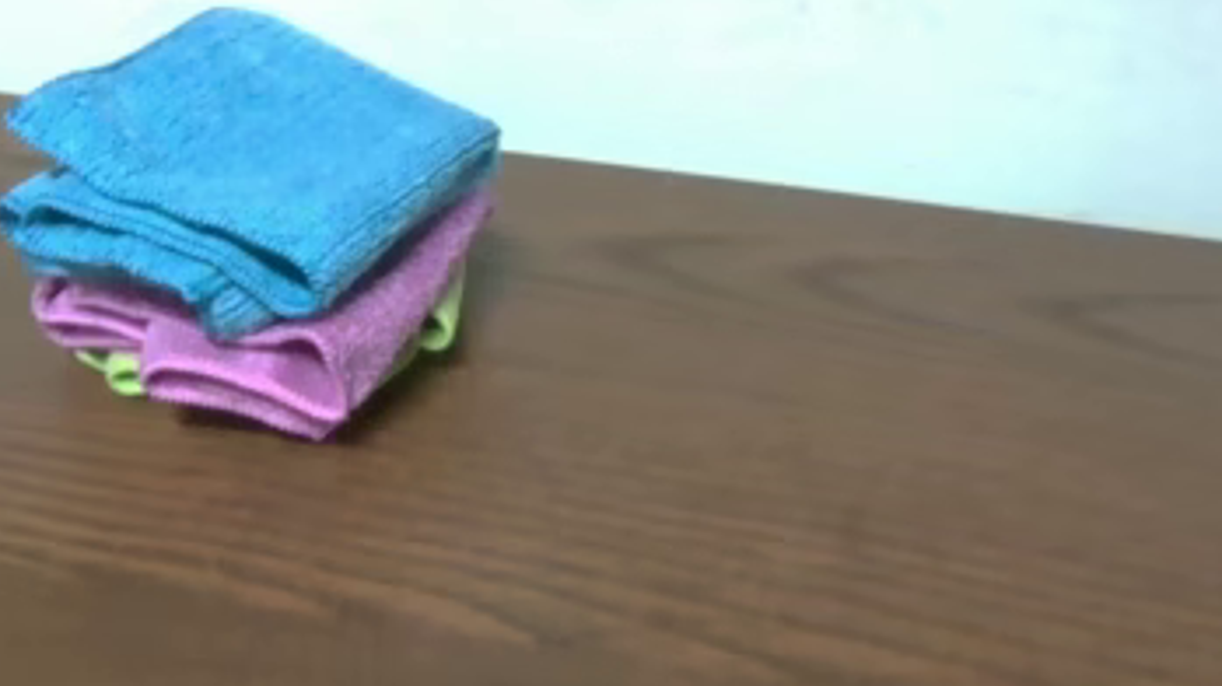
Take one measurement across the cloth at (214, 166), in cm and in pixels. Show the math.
True size ≈ 13.0 cm
Edges: (32, 95), (397, 238)
Size in pixels = √((397 − 32)² + (238 − 95)²) = 392 px
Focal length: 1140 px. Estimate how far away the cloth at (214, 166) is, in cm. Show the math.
Distance from the camera = focal length × true size / size in pixels = 1140 × 13.0 / 392 = 37.8 cm
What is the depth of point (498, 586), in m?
0.346
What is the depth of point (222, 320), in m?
0.348
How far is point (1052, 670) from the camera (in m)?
0.335
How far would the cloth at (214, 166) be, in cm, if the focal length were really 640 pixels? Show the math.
Distance from the camera = focal length × true size / size in pixels = 640 × 13.0 / 392 = 21.2 cm
